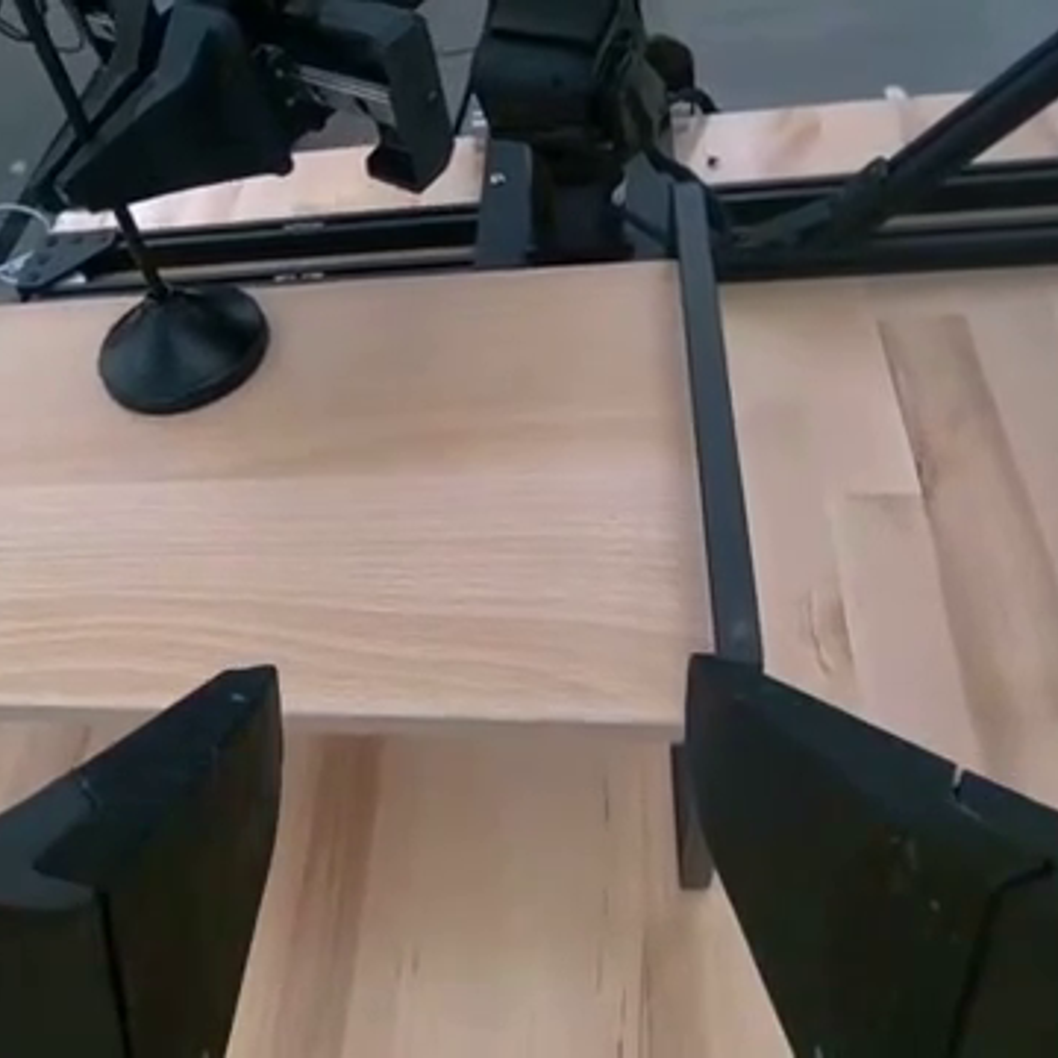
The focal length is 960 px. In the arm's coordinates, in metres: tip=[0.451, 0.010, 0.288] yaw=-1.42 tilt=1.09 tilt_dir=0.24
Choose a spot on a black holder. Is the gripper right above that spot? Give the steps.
Black holder: pixel (180, 348)
Going straight down, the gripper lands: below the picture
Gap right in the picture ≈ -0.116 m
Gap up in the picture ≈ 0.237 m
Picture right, in the arm's axes = (cos(yaw), sin(yaw)) = (cos(-1.42), sin(-1.42)) = (0.150, -0.989)
Picture up, in the arm's axes = (-sin(yaw), cos(yaw)) = (0.989, 0.150)
Move = gap right × picture right + gap up × picture up = -0.116 × (0.150, -0.989) + 0.237 × (0.989, 0.150) = (0.217, 0.150) m
Target = tip + move = (0.451, 0.010) + (0.217, 0.150) = (0.668, 0.160) m
Length of the move = √(0.217² + 0.150²) = 0.264 m
Lined up (within 0.02 m)? 0.264 ≥ 0.02, so no
